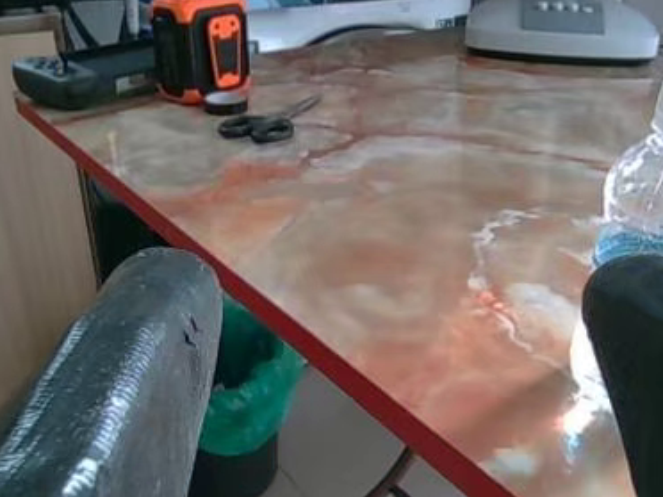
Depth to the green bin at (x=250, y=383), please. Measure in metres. 1.02 metres.
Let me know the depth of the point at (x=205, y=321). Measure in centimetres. 9 centimetres.
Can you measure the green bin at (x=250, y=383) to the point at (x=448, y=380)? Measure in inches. 29 inches.
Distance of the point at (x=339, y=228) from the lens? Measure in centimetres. 45 centimetres.
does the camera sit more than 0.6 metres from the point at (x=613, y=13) Yes.
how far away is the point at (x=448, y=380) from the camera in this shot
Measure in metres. 0.31 metres.
